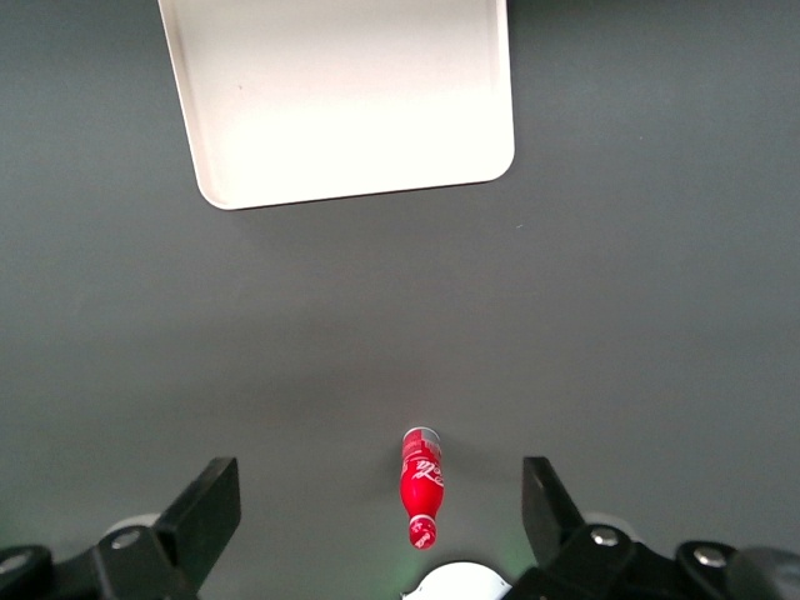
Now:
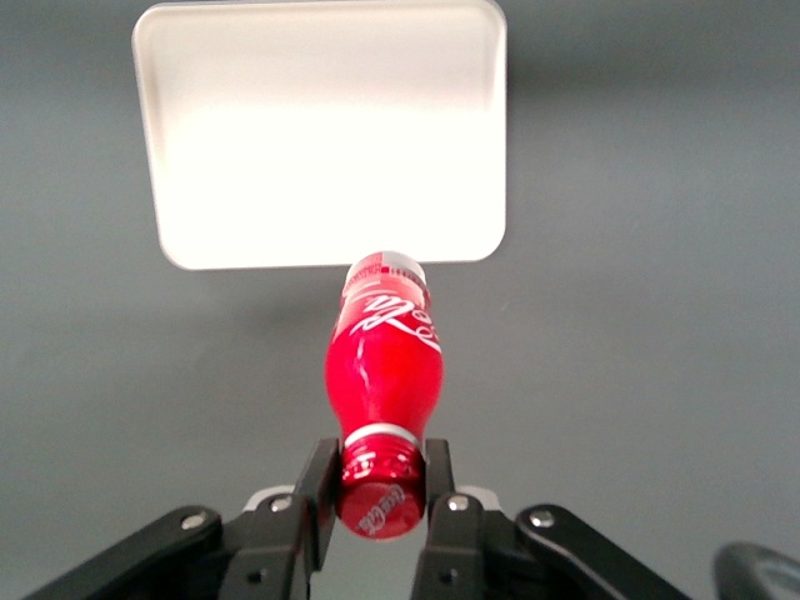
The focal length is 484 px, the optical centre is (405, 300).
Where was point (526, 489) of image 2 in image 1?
[552, 398]
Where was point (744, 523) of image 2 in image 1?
[763, 419]
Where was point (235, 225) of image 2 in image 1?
[264, 166]
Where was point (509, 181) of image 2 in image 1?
[516, 102]
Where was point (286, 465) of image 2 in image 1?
[328, 389]
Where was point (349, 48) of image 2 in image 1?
out of view
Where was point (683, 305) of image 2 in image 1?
[692, 211]
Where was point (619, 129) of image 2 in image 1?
[620, 41]
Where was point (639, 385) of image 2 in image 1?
[654, 292]
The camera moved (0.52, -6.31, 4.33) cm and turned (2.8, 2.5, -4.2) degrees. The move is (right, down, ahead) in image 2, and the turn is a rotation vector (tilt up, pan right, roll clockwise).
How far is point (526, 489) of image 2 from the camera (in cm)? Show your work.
Same point in image 1: (552, 398)
Lens distortion: small
Without the rotation = (552, 398) rotated by (-2.8, -2.5, 4.2) degrees = (522, 431)
Parallax in y = 431 − 489 = -58 px
Pixels from centre = 431 − 300 = 131 px
Depth = (focal length × move down − pixels from centre × move ahead) ÷ parallax = (484 × (-6.31) − 131 × 4.33) ÷ (-58) = (-3054.04 − 567.23) ÷ (-58) = -3621.27 ÷ (-58) = 62.4 cm
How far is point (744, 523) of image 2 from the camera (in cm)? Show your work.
Same point in image 1: (763, 419)
Lens distortion: small
Without the rotation = (763, 419) rotated by (-2.8, -2.5, 4.2) degrees = (726, 465)
Parallax in y = 465 − 523 = -58 px
Pixels from centre = 465 − 300 = 165 px
Depth = (focal length × move down − pixels from centre × move ahead) ÷ parallax = (484 × (-6.31) − 165 × 4.33) ÷ (-58) = (-3054.04 − 714.45) ÷ (-58) = -3768.49 ÷ (-58) = 65.0 cm
